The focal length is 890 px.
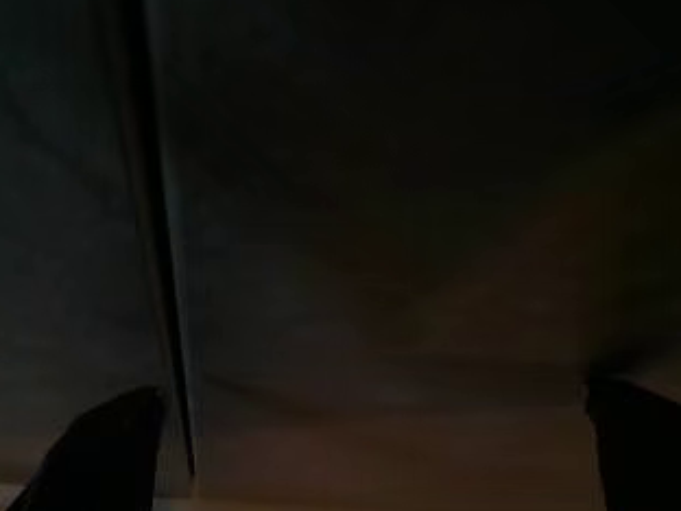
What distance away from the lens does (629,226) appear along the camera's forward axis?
0.233 feet

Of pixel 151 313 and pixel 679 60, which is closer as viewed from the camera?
pixel 679 60

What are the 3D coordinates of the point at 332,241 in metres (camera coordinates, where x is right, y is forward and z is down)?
(-0.001, 0.073, -0.001)

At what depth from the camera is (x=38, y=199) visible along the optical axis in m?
0.070

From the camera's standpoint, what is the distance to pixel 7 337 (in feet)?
0.349

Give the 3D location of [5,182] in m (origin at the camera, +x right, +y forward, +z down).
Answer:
(-0.026, 0.068, -0.006)

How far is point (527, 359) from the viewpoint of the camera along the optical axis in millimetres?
105

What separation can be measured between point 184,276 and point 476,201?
2.9 cm

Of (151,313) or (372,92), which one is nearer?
(372,92)

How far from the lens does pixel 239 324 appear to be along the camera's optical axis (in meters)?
0.094

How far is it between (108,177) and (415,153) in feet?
0.076

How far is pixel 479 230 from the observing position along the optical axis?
0.233ft

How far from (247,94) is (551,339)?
2.06 inches

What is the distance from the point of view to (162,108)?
0.196 ft

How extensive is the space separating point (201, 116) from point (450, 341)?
4.8 cm

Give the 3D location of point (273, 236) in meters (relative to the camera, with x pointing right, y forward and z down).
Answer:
(-0.006, 0.072, -0.002)

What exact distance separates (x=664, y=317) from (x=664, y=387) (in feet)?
0.094

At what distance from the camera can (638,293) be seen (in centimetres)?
8.4

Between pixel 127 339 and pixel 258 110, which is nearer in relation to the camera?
pixel 258 110

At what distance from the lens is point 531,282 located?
0.081 meters
